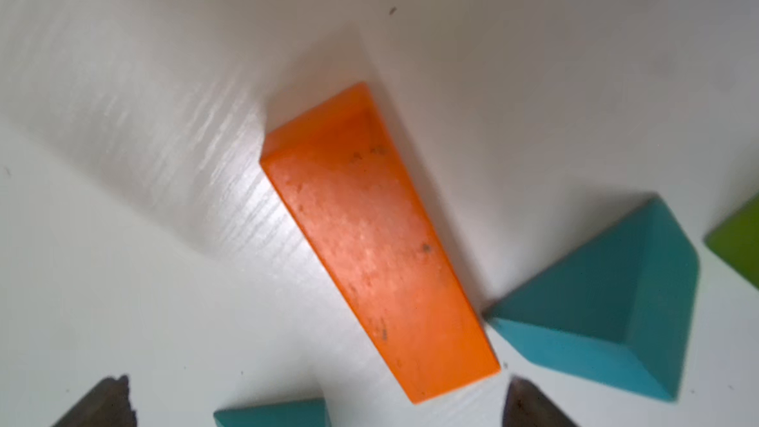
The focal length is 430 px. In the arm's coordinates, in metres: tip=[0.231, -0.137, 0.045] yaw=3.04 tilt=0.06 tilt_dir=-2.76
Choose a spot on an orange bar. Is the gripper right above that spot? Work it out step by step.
Orange bar: pixel (332, 163)
Going straight down, the gripper lands at: (309, 280)
Offset right in the image: about 0.005 m
Offset up in the image: about 0.044 m
Image right, in the arm's axes = (cos(yaw), sin(yaw)) = (cos(3.04), sin(3.04)) = (-0.995, 0.101)
Image up, in the arm's axes = (-sin(yaw), cos(yaw)) = (-0.101, -0.995)
Move = offset right * image right + offset up * image up = 0.005 * (-0.995, 0.101) + 0.044 * (-0.101, -0.995) = (-0.009, -0.043) m
Goal = tip + move = (0.231, -0.137) + (-0.009, -0.043) = (0.222, -0.180) m
Length of the move = sqrt((-0.009)^2 + (-0.043)^2) = 0.044 m
Lined up (within 0.02 m)? 0.044 >= 0.02, so no
